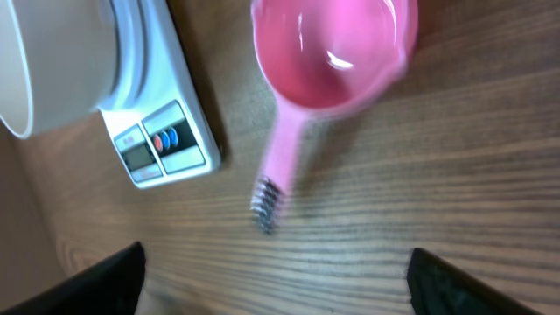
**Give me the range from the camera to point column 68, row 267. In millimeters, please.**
750 millimeters

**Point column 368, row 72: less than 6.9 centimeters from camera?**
No

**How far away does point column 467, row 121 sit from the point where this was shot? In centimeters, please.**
12.3 centimeters

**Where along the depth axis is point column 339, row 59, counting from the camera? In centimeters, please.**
14.6 centimeters

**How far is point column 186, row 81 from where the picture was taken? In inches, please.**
8.5 inches

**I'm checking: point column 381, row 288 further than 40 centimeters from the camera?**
No

